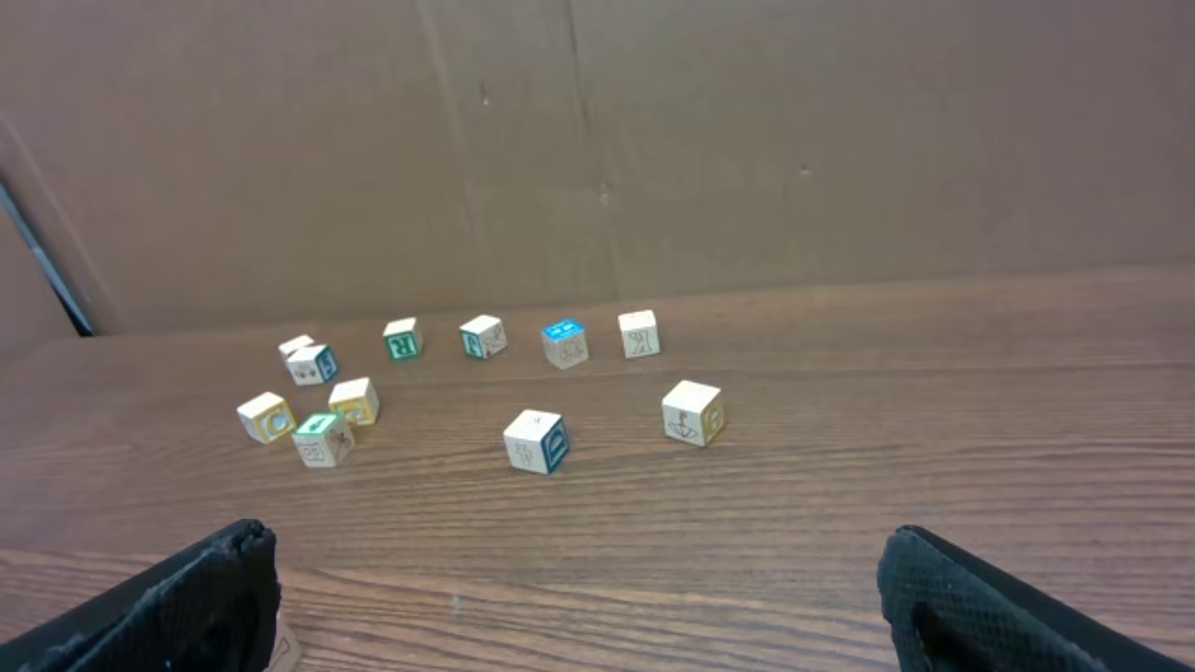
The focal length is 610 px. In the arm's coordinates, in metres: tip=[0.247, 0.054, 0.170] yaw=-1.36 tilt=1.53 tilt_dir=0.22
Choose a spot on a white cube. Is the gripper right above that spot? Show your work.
White cube: at (695, 411)
Spot straight below the gripper: below the picture
Error right in the picture ≈ 0.039 m
Error up in the picture ≈ 0.262 m
Picture right, in the arm's axes = (cos(yaw), sin(yaw)) = (cos(-1.36), sin(-1.36)) = (0.209, -0.978)
Picture up, in the arm's axes = (-sin(yaw), cos(yaw)) = (0.978, 0.209)
Move = error right × picture right + error up × picture up = 0.039 × (0.209, -0.978) + 0.262 × (0.978, 0.209) = (0.264, 0.017) m
Goal = tip + move = (0.247, 0.054) + (0.264, 0.017) = (0.511, 0.071) m
Distance to move = √(0.264² + 0.017²) = 0.265 m
Lined up (within 0.02 m)? 0.265 ≥ 0.02, so no
